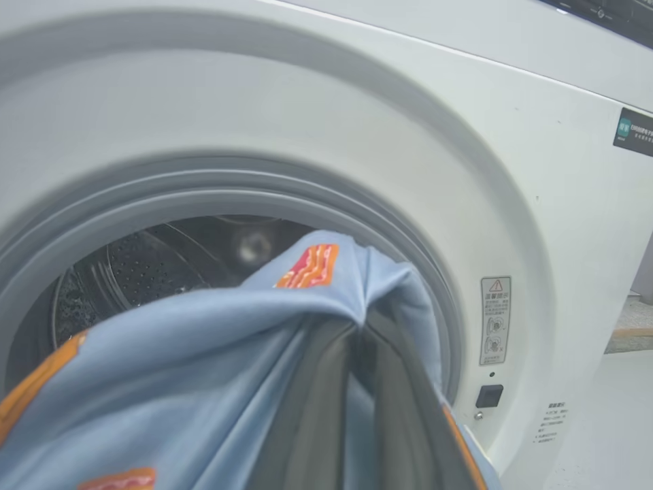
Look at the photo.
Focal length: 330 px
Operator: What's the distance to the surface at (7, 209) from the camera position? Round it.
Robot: Around 17 cm
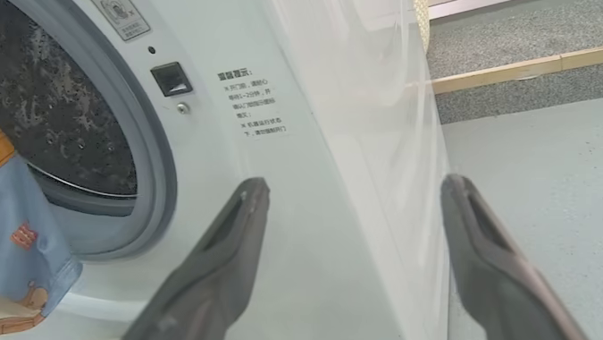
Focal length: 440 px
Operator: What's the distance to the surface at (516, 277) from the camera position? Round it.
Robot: Around 7 cm
